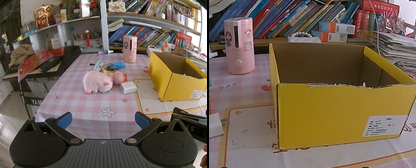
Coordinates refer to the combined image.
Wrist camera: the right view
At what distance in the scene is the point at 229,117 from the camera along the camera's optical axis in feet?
1.203

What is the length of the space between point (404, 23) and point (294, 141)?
863mm

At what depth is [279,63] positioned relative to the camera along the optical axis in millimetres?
461

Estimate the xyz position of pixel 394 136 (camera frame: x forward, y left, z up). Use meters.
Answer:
(0.352, -0.163, -0.097)

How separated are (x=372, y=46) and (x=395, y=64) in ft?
0.623

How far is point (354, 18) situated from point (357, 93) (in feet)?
2.184

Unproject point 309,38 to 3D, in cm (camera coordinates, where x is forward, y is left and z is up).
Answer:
(74.8, 0.8, 17.7)

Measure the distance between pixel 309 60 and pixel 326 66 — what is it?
45mm

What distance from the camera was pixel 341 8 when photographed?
2.702 feet

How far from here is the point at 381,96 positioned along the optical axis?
295mm

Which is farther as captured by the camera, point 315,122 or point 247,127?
point 247,127

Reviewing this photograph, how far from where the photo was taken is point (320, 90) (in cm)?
26.9

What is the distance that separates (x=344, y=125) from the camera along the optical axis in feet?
1.012

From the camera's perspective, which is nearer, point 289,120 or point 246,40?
point 289,120

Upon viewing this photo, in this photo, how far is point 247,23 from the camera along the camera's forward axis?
1.671 feet

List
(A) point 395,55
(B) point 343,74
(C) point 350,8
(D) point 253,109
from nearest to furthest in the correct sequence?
(D) point 253,109 < (B) point 343,74 < (A) point 395,55 < (C) point 350,8

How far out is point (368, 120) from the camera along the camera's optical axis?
12.40 inches
